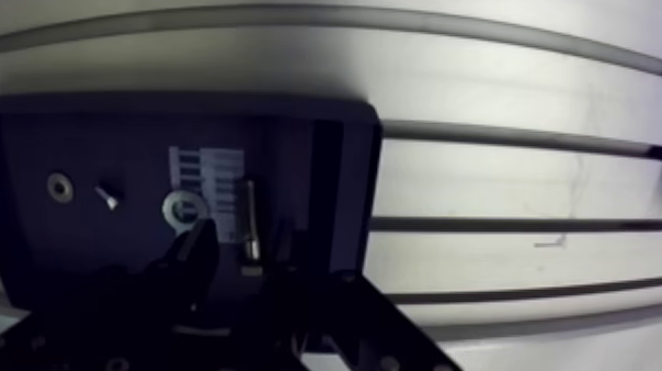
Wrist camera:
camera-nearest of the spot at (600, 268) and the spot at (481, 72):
spot at (481, 72)
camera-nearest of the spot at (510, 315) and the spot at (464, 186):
spot at (464, 186)
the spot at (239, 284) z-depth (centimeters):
21.8
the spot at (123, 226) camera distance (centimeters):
20.1
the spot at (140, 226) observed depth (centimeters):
20.1
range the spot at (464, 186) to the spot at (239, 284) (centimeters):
12.8
